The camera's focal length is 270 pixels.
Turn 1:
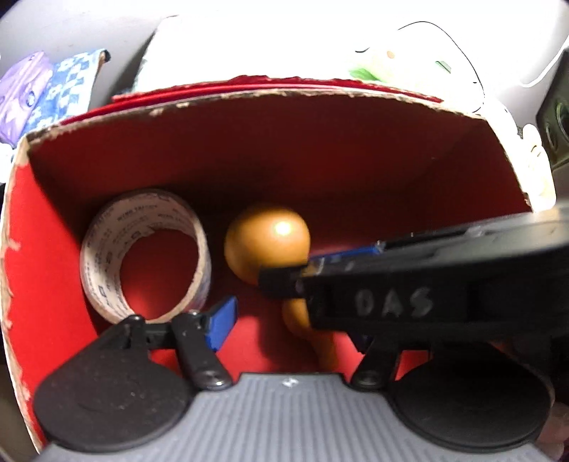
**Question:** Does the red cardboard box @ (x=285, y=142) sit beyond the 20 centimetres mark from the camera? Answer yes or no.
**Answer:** no

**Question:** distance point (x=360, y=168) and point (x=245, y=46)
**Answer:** around 27.7 centimetres

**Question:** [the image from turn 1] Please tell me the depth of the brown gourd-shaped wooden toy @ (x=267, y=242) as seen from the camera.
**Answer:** around 14.8 centimetres

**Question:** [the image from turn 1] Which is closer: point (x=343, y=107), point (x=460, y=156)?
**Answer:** point (x=343, y=107)

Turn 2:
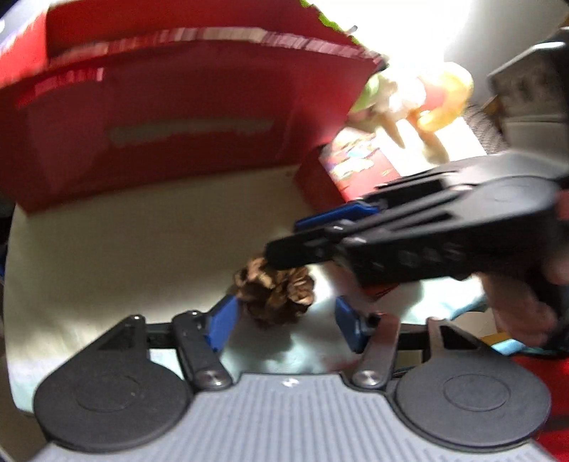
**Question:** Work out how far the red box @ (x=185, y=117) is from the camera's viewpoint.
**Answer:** around 15.8 centimetres

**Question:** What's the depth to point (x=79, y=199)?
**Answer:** around 17.3 centimetres

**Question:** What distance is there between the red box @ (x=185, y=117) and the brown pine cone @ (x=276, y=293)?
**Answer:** around 13.2 centimetres

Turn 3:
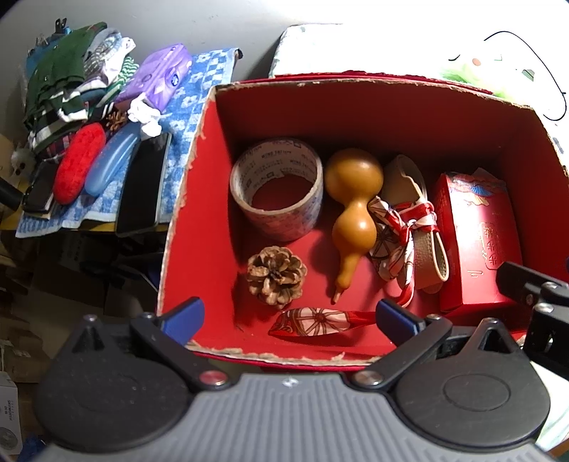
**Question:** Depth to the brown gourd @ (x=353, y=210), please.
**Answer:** around 23.2 centimetres

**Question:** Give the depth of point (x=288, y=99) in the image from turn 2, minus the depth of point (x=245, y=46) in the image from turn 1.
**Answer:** -12.7 centimetres

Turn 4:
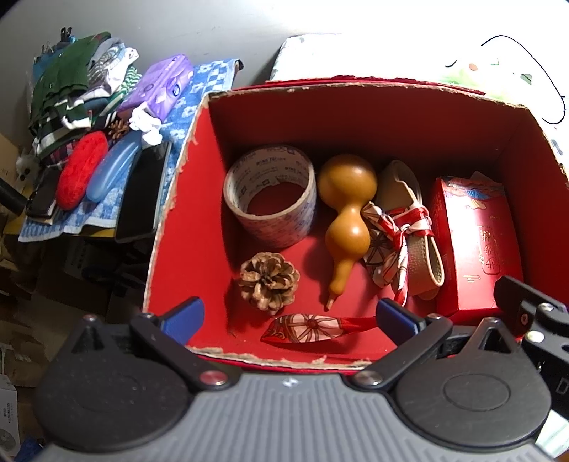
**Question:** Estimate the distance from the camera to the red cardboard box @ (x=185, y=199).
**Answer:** around 16.5 centimetres

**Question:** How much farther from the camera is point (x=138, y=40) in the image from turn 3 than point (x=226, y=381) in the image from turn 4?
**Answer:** 39.5 centimetres

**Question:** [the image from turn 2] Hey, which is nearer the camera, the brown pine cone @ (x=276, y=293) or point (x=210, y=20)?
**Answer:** the brown pine cone @ (x=276, y=293)

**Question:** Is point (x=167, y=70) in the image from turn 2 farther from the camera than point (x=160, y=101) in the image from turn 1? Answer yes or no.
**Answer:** yes

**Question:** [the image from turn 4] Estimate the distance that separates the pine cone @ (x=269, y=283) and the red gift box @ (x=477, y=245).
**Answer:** around 18.4 centimetres

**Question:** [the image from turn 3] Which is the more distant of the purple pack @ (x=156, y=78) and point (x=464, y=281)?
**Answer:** the purple pack @ (x=156, y=78)

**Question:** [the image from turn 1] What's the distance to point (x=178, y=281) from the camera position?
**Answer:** around 18.4 centimetres

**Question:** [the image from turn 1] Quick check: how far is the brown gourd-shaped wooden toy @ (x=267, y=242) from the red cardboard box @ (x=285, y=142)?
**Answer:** around 5.6 centimetres

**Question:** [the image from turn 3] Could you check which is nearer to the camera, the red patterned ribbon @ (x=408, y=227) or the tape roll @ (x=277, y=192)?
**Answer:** the red patterned ribbon

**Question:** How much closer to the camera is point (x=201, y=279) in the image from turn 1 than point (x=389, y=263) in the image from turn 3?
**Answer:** 8.8 centimetres

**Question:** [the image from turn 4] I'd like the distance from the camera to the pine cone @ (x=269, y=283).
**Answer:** around 20.8 centimetres

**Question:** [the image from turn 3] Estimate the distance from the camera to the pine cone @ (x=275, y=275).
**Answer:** around 20.9 centimetres

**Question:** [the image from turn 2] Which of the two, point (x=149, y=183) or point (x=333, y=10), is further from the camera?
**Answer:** point (x=333, y=10)

